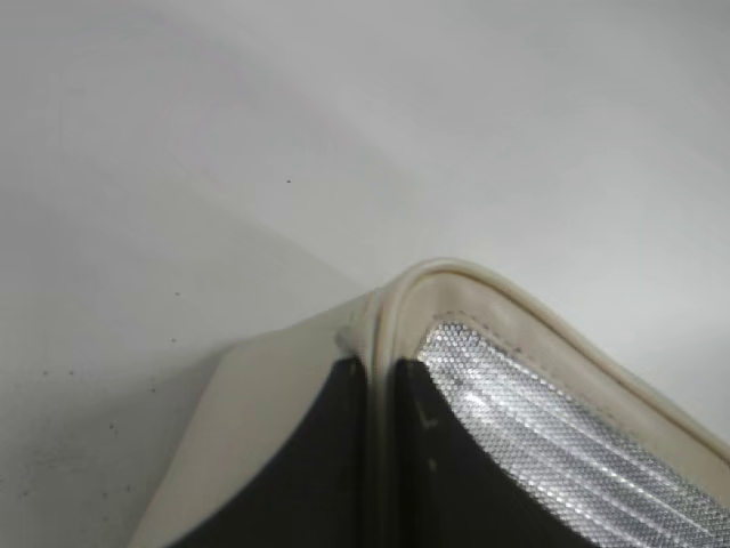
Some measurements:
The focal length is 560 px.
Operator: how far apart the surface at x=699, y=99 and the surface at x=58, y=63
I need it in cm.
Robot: Estimated: 39.9 cm.
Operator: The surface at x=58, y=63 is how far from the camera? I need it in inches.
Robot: Looks like 9.4 in.
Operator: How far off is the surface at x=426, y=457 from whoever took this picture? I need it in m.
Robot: Approximately 0.082 m.
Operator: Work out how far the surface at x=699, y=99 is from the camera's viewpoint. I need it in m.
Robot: 0.399 m from the camera.
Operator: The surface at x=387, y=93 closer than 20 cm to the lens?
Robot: No
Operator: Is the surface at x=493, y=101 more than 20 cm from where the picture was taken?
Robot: Yes
